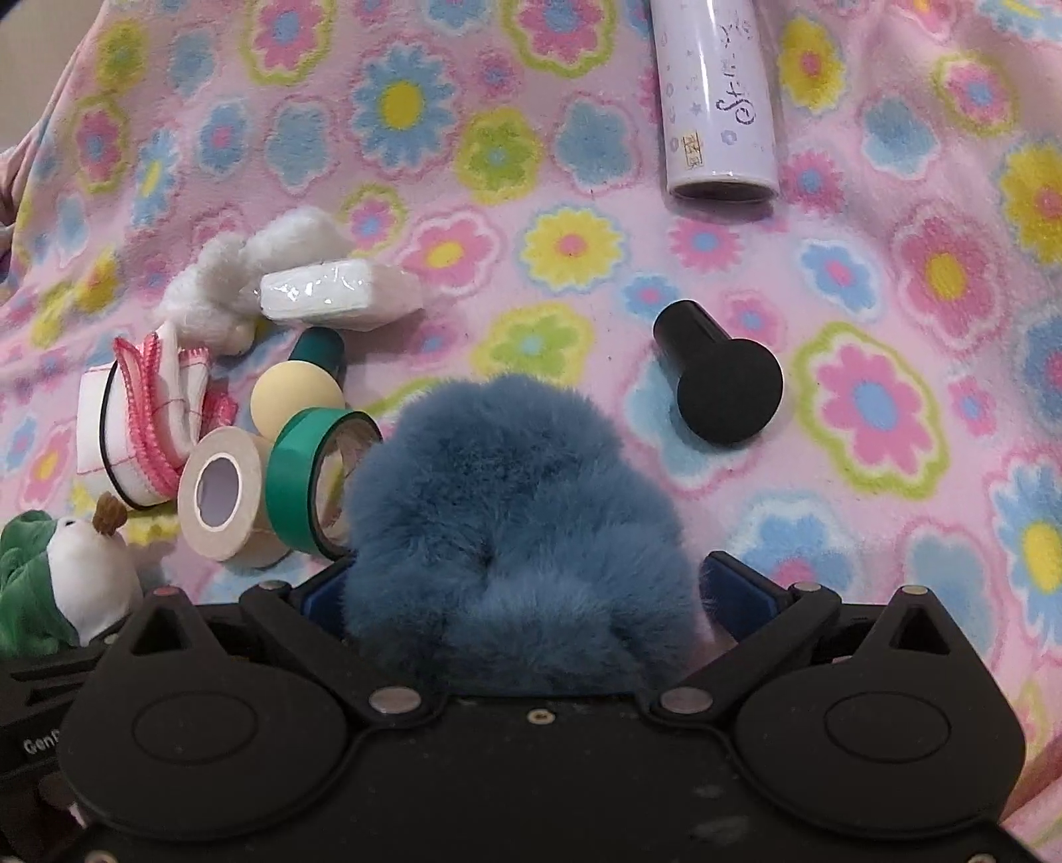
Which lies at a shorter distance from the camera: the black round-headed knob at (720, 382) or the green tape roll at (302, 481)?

The green tape roll.

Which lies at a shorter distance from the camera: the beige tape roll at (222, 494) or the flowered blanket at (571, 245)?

The beige tape roll.

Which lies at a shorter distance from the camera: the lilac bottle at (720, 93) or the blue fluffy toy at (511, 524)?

The blue fluffy toy.

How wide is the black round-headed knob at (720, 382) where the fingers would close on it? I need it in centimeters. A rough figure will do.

3 cm.

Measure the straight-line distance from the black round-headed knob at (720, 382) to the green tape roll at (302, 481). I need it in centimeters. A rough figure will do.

13 cm.

